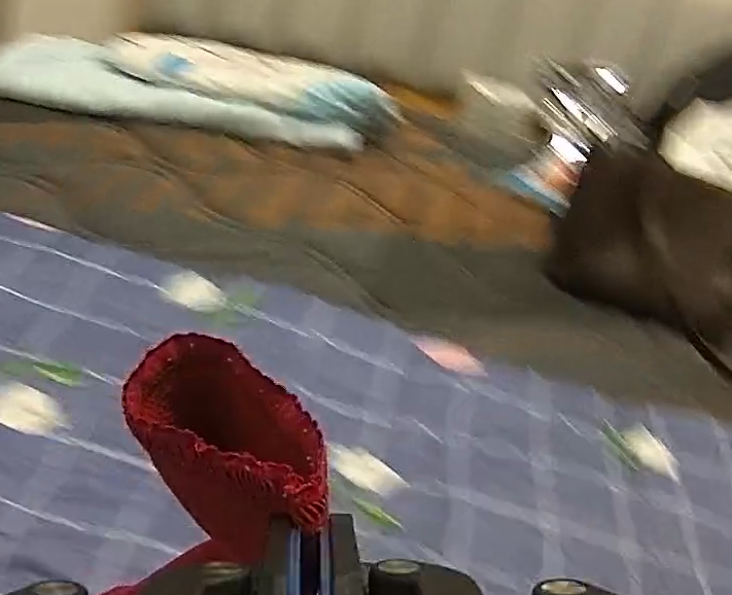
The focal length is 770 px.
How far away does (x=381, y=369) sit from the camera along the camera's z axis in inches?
24.94

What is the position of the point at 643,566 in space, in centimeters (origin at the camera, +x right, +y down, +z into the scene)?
(20.6, 19.2, 50.7)

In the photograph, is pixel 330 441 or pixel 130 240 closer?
pixel 330 441

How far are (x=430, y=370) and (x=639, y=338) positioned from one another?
0.36m

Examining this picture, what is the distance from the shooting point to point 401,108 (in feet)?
4.95

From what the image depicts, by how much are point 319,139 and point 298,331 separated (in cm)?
59.2

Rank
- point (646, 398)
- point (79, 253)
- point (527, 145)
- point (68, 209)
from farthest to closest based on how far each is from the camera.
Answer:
point (527, 145) > point (68, 209) > point (646, 398) > point (79, 253)

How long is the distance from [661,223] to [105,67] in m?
0.91

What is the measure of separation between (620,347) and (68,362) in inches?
23.70

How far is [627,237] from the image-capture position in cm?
92.4

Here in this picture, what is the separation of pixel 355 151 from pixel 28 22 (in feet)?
4.03

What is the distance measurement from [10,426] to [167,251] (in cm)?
36.2

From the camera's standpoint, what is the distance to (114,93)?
3.704 feet

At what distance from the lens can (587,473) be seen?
58.3 centimetres

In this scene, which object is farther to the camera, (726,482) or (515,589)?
(726,482)

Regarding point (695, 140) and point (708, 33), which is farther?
point (708, 33)

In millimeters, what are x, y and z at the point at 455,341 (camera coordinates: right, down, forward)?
(92, 45, 784)

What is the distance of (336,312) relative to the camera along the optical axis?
0.69m

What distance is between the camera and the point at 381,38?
1552 millimetres

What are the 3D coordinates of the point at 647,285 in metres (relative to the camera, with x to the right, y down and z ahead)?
(0.353, -0.018, 0.913)

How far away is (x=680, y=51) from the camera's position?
1483 mm

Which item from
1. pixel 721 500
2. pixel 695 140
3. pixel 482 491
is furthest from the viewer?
pixel 695 140

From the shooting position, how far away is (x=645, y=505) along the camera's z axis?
0.57 metres
